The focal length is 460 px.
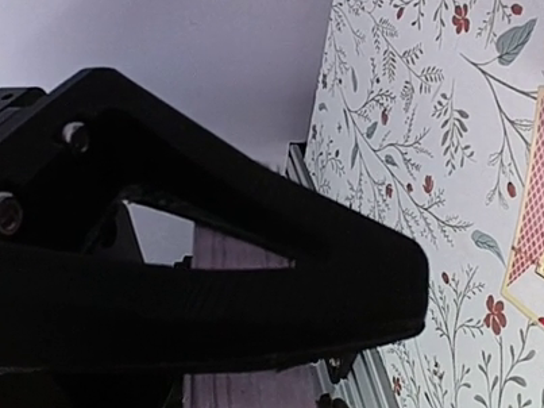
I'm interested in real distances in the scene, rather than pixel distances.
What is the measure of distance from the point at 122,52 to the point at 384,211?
360 mm

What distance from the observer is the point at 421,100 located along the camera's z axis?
11.27 inches

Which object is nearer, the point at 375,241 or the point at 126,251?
the point at 375,241

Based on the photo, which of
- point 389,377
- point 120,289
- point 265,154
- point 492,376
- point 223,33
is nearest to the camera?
point 120,289

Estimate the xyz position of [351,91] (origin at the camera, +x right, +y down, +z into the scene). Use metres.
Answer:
(0.073, -0.102, 0.408)

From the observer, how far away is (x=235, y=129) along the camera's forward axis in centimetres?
59.8

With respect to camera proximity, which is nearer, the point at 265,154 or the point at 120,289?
the point at 120,289

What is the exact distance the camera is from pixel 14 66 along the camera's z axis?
19.21 inches

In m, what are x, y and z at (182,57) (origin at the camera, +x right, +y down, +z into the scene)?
(-0.106, -0.175, 0.525)

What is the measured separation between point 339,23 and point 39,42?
34.7cm

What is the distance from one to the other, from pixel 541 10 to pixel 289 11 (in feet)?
1.241

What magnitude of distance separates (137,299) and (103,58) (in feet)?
1.699

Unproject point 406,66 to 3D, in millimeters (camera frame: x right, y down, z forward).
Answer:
(95, -95, 304)

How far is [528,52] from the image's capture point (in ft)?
0.605

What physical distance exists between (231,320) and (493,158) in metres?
0.199

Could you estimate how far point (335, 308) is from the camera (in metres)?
0.067

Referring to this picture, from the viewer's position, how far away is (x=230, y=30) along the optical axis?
20.18 inches

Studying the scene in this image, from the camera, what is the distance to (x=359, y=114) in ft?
1.285

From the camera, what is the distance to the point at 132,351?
0.059 m

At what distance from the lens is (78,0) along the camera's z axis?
1.500 feet

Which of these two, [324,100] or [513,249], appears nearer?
[513,249]

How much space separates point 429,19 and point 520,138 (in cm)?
11.4

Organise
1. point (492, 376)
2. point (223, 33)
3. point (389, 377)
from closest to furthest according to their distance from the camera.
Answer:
point (492, 376)
point (389, 377)
point (223, 33)
